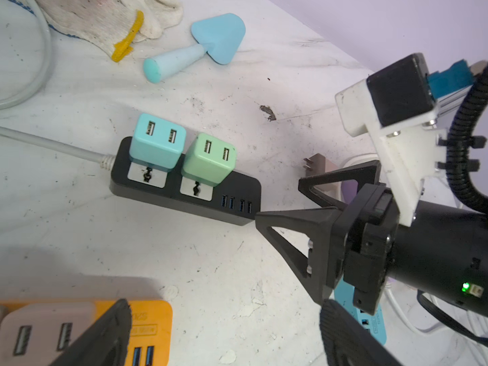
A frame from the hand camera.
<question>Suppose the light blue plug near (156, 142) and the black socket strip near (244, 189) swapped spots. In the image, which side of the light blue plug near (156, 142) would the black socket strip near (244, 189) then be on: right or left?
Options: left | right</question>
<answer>left</answer>
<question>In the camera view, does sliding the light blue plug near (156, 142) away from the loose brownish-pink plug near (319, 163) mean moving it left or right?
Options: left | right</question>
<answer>left</answer>
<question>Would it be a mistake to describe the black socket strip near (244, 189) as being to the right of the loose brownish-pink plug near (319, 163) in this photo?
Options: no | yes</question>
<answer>yes</answer>
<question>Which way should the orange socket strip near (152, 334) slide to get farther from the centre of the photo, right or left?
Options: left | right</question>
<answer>left</answer>
